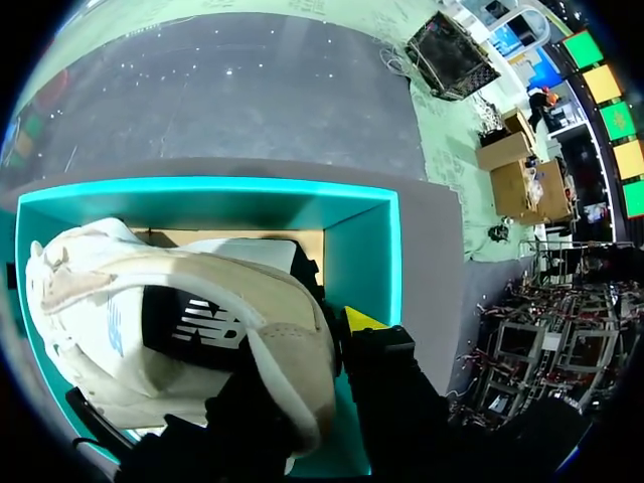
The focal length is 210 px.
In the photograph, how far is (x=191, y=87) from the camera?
2.965 ft

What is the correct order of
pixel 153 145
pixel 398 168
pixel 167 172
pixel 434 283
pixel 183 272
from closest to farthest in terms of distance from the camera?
pixel 183 272, pixel 167 172, pixel 434 283, pixel 153 145, pixel 398 168

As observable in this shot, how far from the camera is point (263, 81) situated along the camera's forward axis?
105.2cm

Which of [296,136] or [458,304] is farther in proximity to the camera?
[296,136]

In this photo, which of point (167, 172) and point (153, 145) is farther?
point (153, 145)

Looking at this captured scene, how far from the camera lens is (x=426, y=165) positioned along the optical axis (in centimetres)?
135.2

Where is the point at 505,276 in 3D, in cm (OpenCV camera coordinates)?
(188.0, 47.0, 161.8)

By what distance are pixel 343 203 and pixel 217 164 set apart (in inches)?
7.11

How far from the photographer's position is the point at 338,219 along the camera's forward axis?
0.189m

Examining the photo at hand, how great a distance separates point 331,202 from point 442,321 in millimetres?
328

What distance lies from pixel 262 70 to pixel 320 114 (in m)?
0.520

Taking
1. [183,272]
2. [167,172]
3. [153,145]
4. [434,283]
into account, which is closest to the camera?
[183,272]

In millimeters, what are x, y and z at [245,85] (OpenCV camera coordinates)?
(-499, -898, 1015)

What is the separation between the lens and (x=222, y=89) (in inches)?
38.18

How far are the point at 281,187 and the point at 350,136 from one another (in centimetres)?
122.4

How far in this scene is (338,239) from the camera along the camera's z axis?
0.675 ft

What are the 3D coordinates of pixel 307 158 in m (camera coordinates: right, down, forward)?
(-0.102, -0.390, 1.093)

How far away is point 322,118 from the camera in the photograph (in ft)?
3.761

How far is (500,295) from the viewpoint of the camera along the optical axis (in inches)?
61.64

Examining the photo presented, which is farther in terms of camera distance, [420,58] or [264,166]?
[420,58]

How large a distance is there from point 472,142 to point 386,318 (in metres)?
2.257

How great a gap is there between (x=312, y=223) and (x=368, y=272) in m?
0.077

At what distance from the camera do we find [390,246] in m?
0.126
